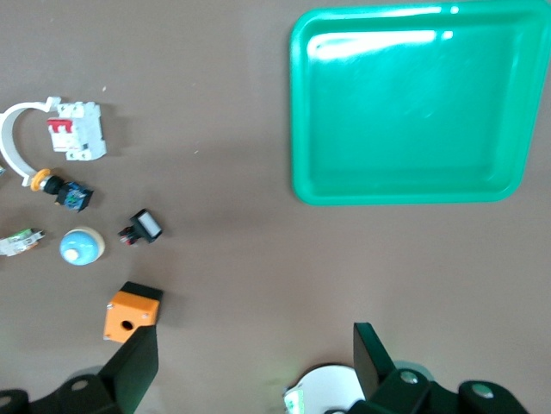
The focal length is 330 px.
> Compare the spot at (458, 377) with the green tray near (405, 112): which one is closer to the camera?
the green tray near (405, 112)
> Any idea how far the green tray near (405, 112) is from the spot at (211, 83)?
28.1 cm
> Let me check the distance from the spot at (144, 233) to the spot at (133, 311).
12.7 cm
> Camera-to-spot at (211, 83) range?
47.4 cm
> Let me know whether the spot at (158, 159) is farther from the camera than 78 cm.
no
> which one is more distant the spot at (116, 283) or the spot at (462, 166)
the spot at (116, 283)
